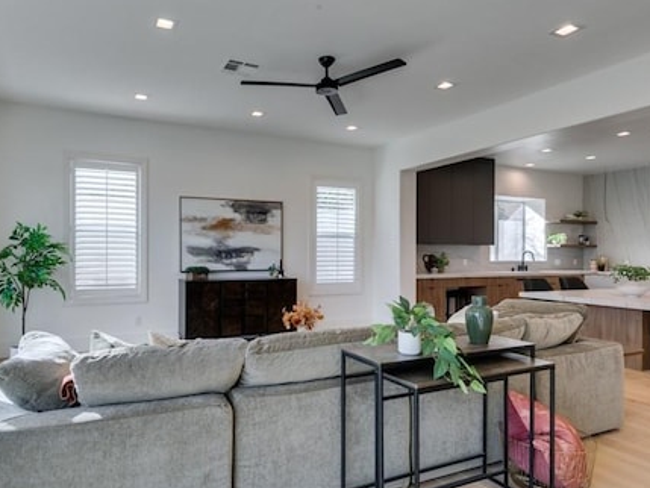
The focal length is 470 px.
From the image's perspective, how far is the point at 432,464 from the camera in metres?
2.51

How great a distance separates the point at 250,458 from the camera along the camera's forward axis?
1992mm

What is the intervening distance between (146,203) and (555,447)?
488 centimetres

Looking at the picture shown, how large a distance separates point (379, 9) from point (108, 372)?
2.78 metres

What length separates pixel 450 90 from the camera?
15.8 feet

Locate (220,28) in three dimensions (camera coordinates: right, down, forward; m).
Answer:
(-0.77, -1.57, 3.34)

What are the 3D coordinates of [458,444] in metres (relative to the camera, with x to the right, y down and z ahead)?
(0.70, 1.08, 2.59)

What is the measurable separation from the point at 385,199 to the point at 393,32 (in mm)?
3844

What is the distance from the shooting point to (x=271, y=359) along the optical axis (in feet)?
6.92

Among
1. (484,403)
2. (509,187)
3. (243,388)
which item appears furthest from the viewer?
(509,187)

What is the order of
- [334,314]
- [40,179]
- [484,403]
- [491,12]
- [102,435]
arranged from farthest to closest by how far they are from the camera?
[334,314]
[40,179]
[491,12]
[484,403]
[102,435]

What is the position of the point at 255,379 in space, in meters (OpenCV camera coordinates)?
(-0.32, 0.61, 2.09)

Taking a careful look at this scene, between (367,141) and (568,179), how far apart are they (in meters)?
4.86

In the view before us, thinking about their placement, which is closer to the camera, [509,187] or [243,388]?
[243,388]

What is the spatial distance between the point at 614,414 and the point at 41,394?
3.52 meters

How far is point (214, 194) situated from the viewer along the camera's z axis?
20.1 feet

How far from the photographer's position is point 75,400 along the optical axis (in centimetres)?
184

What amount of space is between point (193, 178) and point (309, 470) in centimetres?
458

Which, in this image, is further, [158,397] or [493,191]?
[493,191]

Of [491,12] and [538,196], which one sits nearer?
[491,12]

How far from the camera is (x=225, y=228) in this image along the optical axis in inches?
242

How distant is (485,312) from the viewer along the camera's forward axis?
241 cm

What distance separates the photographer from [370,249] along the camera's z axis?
7444 millimetres
